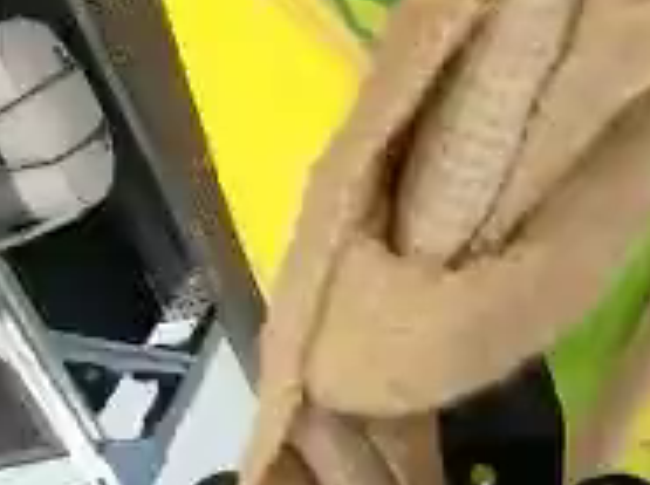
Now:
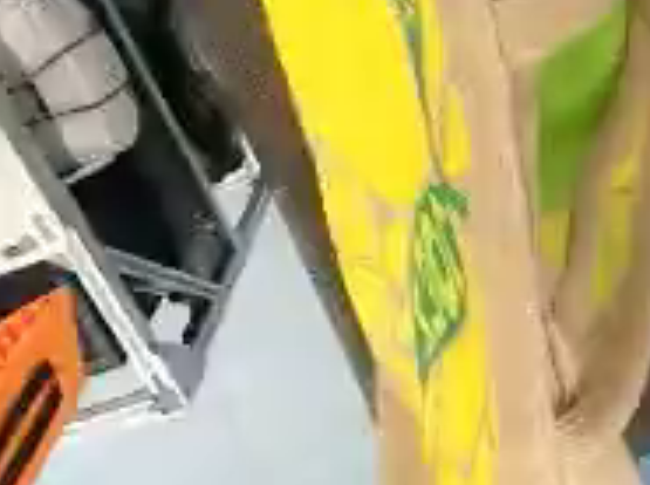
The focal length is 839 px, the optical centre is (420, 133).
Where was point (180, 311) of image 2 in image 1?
[145, 391]
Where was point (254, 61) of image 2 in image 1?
[209, 193]
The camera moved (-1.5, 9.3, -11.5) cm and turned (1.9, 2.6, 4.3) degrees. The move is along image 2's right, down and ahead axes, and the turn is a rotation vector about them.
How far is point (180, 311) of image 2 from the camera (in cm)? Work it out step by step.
Same point in image 1: (145, 391)
Lens distortion: small
With the camera's turn undone = (145, 391) rotated by (-1.9, -2.6, -4.3) degrees = (121, 448)
Disparity in y = 448 - 311 = 137 px
Pixels from centre = 448 - 133 = 315 px
Depth = (focal length × move down - pixels from centre × move ahead) / disparity = (839 × 9.3 - 315 × (-11.5)) / 137 = (7802.7 - (-3622.5)) / 137 = 11425.2 / 137 = 83.4 cm
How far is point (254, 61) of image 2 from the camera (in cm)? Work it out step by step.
Same point in image 1: (209, 193)
Lens distortion: small
With the camera's turn undone = (209, 193) rotated by (-1.9, -2.6, -4.3) degrees = (174, 239)
Disparity in y = 239 - 61 = 178 px
Pixels from centre = 239 - 133 = 106 px
Depth = (focal length × move down - pixels from centre × move ahead) / disparity = (839 × 9.3 - 106 × (-11.5)) / 178 = (7802.7 - (-1219)) / 178 = 9021.7 / 178 = 50.7 cm
